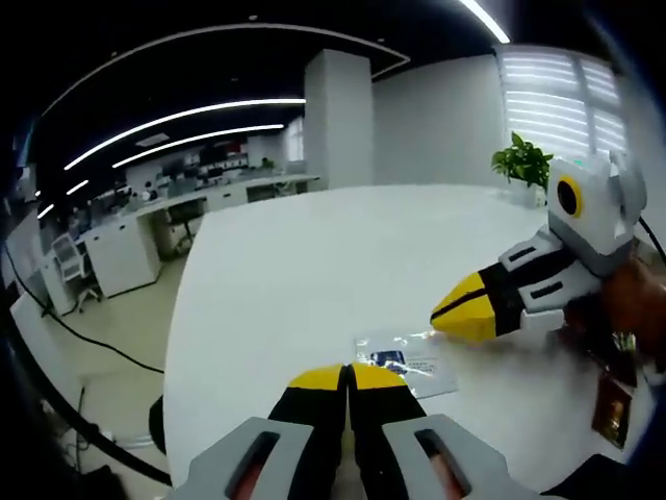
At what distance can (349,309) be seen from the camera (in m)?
0.188

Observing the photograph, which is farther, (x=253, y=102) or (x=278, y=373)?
(x=253, y=102)

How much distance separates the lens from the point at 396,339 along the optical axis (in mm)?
153

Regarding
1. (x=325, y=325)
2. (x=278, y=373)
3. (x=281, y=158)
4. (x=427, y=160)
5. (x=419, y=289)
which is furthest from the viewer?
(x=281, y=158)

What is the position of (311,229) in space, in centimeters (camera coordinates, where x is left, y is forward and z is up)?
(5.8, 40.0, 6.3)

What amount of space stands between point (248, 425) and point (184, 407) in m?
0.084

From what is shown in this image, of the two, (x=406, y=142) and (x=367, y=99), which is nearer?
(x=367, y=99)

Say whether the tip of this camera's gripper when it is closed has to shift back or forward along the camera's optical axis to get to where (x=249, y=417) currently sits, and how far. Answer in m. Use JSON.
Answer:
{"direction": "back", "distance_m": 0.030}

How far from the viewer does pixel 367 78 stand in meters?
2.102

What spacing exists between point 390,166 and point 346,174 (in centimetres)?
103.9

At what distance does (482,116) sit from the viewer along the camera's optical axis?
5.615 feet

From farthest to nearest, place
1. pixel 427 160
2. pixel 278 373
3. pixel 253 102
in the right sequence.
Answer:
pixel 253 102 → pixel 427 160 → pixel 278 373

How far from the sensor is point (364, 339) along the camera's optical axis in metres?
0.155

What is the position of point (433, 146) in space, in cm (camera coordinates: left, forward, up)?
(-118.6, 243.3, 154.3)

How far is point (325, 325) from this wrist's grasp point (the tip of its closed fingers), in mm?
47

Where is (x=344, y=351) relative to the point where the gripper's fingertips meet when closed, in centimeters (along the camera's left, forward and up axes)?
(-0.4, 2.1, -1.0)

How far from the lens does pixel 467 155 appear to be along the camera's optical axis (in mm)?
2085

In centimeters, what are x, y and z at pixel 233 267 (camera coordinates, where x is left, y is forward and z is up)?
(14.7, 27.1, -0.5)

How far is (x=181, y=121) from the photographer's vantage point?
3.034 metres

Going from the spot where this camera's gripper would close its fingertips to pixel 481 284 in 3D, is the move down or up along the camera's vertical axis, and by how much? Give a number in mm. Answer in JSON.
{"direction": "up", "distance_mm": 35}

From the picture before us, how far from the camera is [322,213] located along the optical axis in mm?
525

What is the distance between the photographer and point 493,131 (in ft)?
5.531

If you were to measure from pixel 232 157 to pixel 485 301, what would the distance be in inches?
206.19

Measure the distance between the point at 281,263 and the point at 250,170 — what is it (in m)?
4.514

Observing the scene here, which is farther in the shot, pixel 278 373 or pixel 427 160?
pixel 427 160

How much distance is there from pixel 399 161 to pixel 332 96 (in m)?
1.434

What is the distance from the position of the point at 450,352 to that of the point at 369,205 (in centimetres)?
50.1
